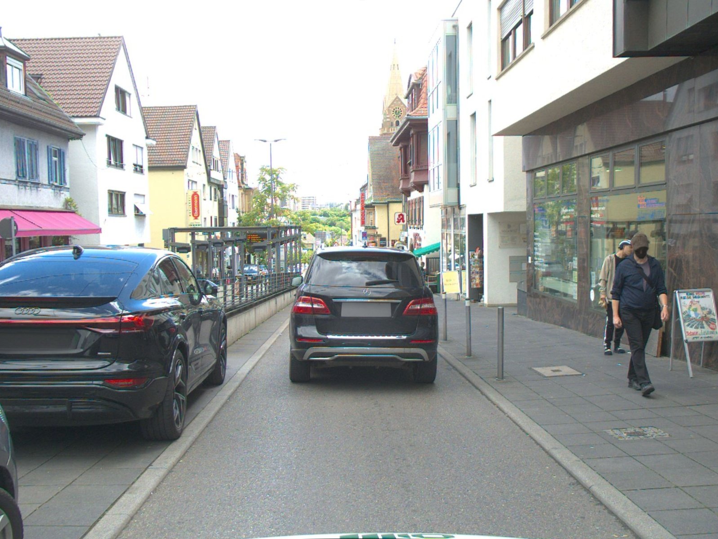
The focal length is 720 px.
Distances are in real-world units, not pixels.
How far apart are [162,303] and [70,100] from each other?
33375mm

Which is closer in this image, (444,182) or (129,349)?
(129,349)

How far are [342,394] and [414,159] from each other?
3352 centimetres

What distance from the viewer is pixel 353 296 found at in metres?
8.43

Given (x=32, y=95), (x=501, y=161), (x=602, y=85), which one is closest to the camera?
(x=602, y=85)

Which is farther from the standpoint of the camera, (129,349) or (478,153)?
(478,153)

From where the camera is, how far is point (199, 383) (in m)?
7.42

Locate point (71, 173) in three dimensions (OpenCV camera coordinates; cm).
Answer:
(-1398, -443, 3523)

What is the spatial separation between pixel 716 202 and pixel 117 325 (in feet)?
24.4

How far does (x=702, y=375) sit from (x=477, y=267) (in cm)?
1748

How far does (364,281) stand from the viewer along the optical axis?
8.70 metres

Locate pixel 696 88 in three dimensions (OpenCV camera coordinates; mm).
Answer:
(4463, -2279, 9581)

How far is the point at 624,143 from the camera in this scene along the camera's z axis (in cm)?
1208

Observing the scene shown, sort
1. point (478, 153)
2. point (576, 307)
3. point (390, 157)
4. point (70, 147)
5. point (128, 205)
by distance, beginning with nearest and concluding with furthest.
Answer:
1. point (576, 307)
2. point (478, 153)
3. point (70, 147)
4. point (128, 205)
5. point (390, 157)

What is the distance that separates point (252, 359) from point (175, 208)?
46028 mm

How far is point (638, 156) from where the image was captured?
14006mm

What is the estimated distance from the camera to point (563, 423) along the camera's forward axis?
6941 mm

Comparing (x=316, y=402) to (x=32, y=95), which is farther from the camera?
(x=32, y=95)

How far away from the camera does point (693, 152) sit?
9.83 meters

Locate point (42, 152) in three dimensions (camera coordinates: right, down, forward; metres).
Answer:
(-12.86, -4.53, 29.47)

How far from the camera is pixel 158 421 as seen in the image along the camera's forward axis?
5.93 meters

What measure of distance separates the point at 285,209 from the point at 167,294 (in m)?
36.5

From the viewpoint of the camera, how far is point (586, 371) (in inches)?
387
